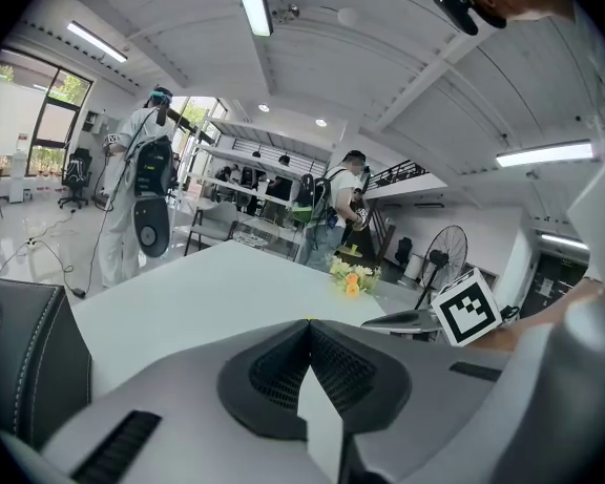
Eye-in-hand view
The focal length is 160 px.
Of the spot at pixel x=451, y=290 and the spot at pixel x=360, y=112, the one sitting further away is the spot at pixel x=360, y=112.
From the lens, the spot at pixel x=324, y=183 is about 129 centimetres away.
Of the pair the spot at pixel x=319, y=239 and the spot at pixel x=340, y=269, the one farther out is the spot at pixel x=319, y=239.
